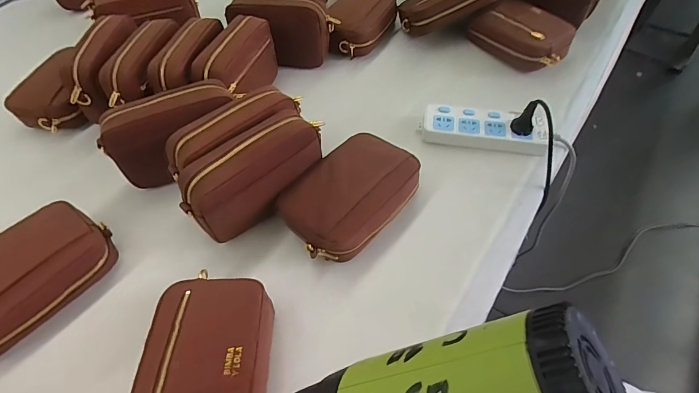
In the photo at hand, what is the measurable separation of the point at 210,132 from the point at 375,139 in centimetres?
23.1

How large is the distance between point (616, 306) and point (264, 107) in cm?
117.6

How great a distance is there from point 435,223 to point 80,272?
465 millimetres

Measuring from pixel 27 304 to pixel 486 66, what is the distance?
79.5 cm

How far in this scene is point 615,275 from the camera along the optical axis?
42.63 inches

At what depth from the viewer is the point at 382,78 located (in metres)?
0.71

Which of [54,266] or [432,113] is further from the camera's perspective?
[432,113]

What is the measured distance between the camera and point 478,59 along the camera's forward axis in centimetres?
72.9

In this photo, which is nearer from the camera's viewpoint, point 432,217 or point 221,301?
point 221,301

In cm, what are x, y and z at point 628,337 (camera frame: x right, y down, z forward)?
(82.3, 41.7, 111.2)

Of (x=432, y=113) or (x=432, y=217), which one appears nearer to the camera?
(x=432, y=217)

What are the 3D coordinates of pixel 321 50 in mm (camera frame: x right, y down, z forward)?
(-54, -280, 723)

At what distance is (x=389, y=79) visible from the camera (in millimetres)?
711

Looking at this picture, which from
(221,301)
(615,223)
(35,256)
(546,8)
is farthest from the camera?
(615,223)

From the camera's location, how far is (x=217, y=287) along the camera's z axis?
42.5cm

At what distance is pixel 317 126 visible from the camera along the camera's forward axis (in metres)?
0.54

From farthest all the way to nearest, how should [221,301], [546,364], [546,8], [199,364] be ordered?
[546,8], [221,301], [199,364], [546,364]

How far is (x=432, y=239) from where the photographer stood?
520mm

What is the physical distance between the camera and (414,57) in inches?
30.49

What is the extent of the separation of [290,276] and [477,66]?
1.769 ft

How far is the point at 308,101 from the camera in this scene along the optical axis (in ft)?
2.23

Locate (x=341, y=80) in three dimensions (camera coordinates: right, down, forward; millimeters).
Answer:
(-15, -223, 720)

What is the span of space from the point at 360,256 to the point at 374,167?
0.12 metres
